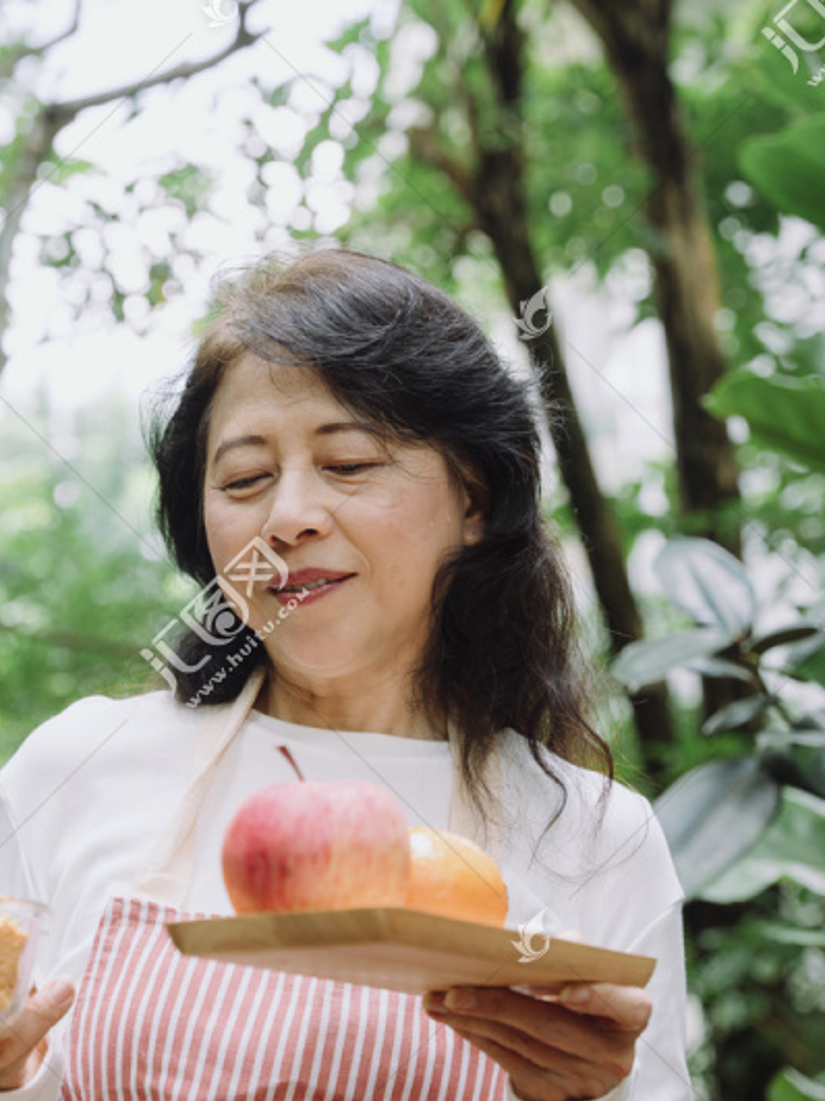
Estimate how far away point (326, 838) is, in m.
0.726
